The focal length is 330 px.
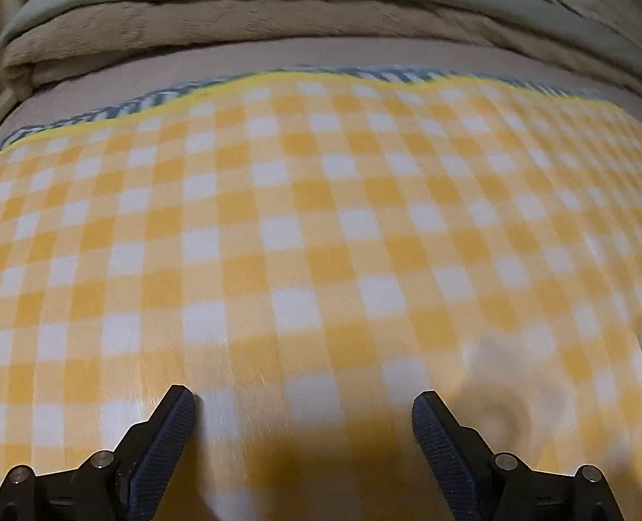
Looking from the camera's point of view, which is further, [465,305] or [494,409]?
[465,305]

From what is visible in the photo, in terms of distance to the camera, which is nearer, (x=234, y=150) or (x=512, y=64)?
(x=234, y=150)

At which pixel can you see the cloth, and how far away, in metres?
(301,200), 0.145 metres

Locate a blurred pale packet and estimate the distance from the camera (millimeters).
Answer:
(508, 391), 108 millimeters

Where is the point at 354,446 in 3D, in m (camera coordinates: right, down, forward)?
(0.012, 0.059, 0.096)

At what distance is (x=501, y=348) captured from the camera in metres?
0.12

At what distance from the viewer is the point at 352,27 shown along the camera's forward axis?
1.075 ft

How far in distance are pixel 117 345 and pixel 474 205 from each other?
0.549ft

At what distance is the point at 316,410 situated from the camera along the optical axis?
0.10 m

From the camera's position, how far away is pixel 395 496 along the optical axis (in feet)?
0.29

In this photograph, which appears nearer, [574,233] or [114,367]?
[114,367]

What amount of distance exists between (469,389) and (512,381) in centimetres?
2.1

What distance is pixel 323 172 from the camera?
0.15m

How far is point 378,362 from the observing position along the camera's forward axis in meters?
0.11

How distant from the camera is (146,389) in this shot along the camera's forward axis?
9.9cm

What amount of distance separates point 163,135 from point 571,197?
0.798 ft

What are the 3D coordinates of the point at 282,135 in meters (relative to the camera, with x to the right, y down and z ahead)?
(-0.019, -0.065, 0.167)

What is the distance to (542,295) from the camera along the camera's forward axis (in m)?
0.13

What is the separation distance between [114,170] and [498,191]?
0.20 metres
